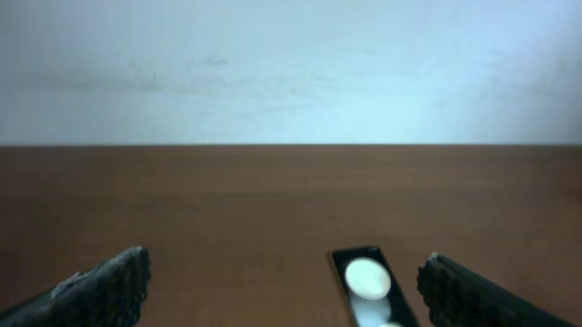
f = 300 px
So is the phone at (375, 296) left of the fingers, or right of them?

right

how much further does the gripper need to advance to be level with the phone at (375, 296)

17.8 cm

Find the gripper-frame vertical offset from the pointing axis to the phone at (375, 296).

down by 22.8 cm

